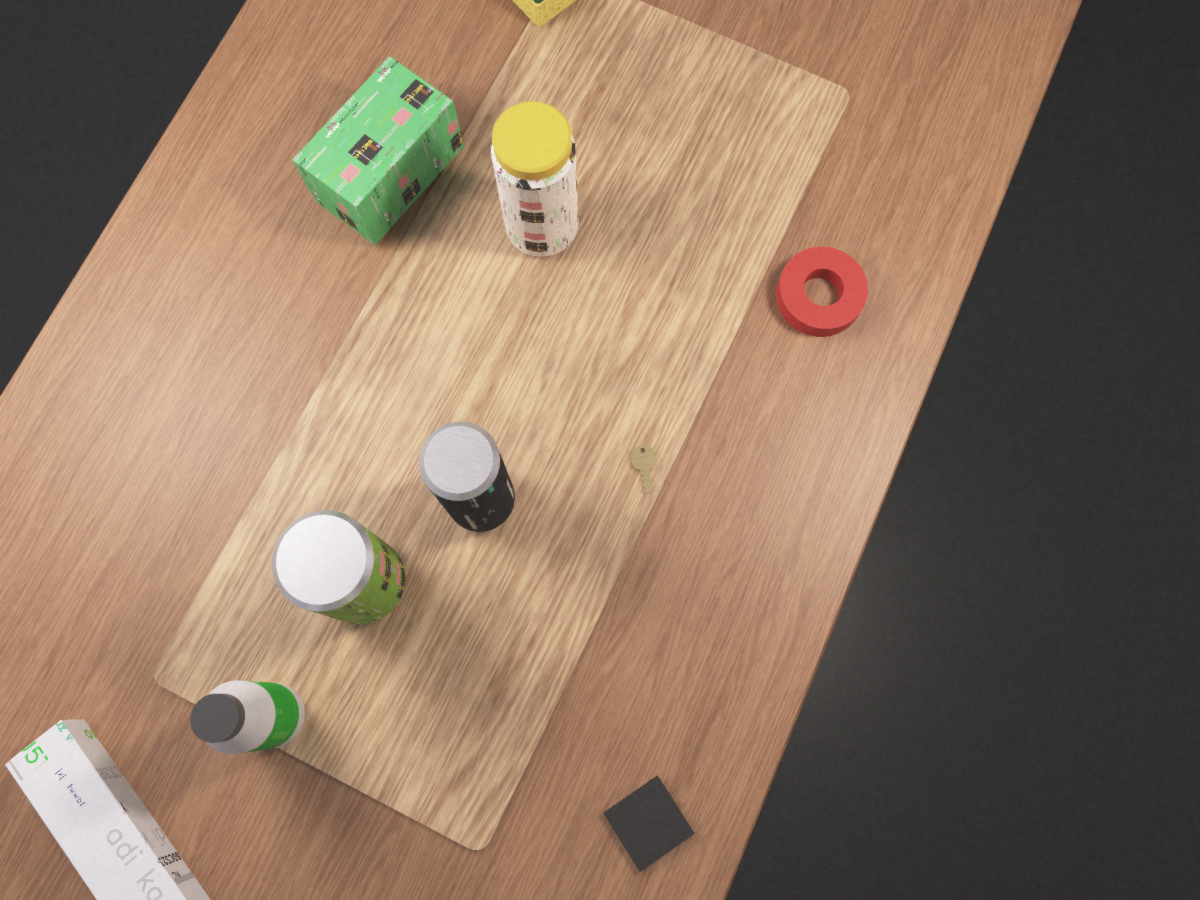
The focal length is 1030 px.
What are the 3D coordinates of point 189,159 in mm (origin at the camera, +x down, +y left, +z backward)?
(-245, 347, -868)

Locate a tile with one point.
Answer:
(648, 823)

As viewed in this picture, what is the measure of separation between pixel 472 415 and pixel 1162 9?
1.549 m

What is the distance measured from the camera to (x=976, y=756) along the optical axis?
4.690 feet

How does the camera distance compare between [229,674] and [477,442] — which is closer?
[477,442]

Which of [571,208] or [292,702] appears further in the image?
[571,208]

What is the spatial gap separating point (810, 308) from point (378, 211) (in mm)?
351

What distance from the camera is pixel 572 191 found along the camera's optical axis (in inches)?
30.20

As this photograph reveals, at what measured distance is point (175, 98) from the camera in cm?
167.1

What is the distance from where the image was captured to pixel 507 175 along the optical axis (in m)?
0.727

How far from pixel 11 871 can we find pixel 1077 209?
162.8 cm

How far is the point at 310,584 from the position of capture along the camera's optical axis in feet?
2.161

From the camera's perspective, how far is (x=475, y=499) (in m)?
0.670

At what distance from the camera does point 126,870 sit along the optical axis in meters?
0.701

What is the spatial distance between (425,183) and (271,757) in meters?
0.467

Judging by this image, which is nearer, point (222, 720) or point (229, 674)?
point (222, 720)

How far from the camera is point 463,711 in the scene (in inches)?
29.85

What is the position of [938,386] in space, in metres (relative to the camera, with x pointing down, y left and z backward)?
(-0.096, -0.513, -1.558)
